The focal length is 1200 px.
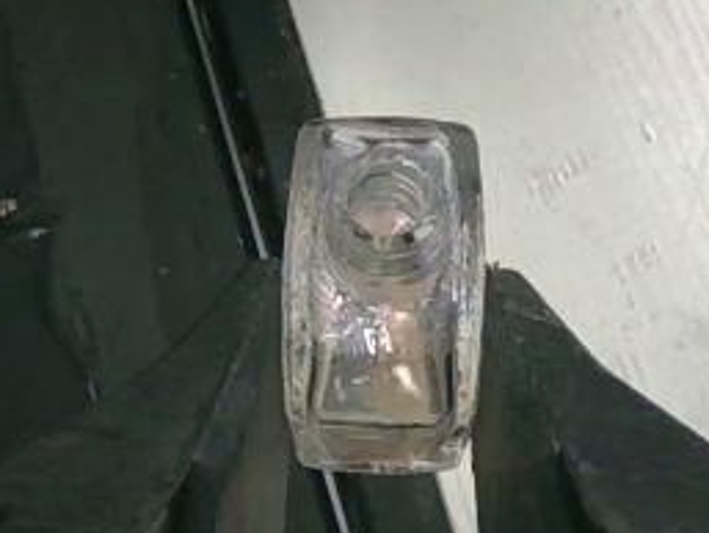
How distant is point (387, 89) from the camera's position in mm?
386

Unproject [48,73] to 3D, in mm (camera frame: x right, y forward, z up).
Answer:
(-106, 415, 67)

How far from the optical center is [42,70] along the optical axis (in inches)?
16.39

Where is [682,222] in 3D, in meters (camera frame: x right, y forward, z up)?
(0.099, 0.356, 0.014)

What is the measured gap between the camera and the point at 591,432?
0.301 feet

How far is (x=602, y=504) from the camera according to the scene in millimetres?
76

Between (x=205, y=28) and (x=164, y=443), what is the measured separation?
0.334 m

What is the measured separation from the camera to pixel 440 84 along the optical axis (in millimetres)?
382

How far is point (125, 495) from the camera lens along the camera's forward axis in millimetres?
80

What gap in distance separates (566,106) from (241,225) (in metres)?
0.112

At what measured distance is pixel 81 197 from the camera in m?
0.405

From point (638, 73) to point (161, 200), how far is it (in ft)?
0.525

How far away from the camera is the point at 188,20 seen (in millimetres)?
409

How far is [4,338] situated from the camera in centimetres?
40.4

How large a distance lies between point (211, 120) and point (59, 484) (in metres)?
0.326

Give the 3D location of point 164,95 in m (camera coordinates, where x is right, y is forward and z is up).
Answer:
(-0.064, 0.405, 0.058)

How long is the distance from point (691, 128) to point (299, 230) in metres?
0.260
